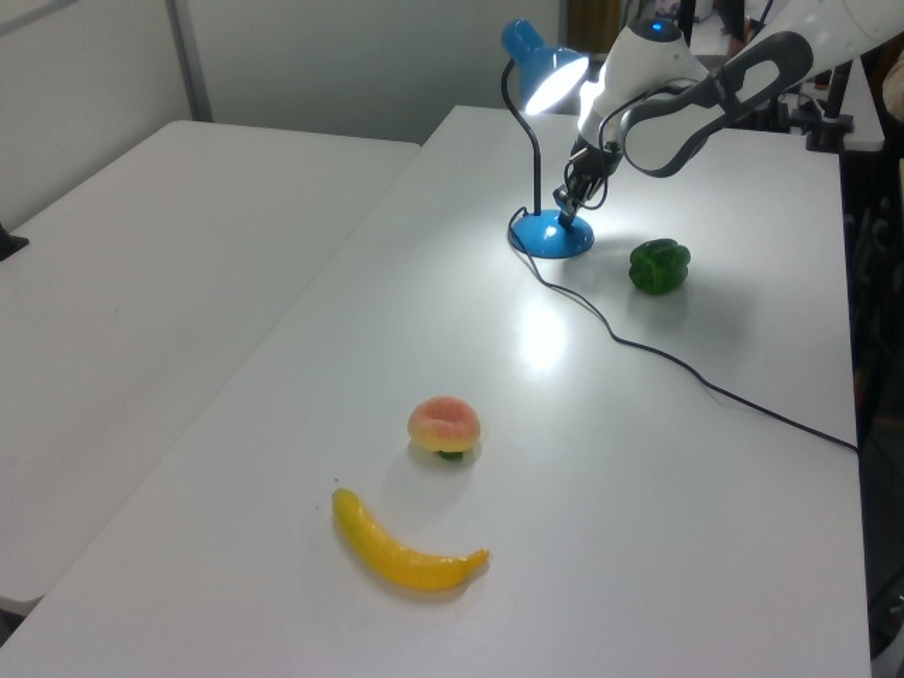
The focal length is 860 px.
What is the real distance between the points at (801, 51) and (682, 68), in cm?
19.0
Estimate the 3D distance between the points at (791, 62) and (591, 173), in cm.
35.9
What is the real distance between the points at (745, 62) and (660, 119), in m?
0.119
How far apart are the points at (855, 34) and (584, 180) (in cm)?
43.8
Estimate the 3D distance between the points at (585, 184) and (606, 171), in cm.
4.6
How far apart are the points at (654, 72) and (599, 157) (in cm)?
15.6
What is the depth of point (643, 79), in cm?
113.6
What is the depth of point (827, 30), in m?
0.949
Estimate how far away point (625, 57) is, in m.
1.129
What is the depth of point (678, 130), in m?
1.058
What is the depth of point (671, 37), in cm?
111.1
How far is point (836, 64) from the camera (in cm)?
97.9
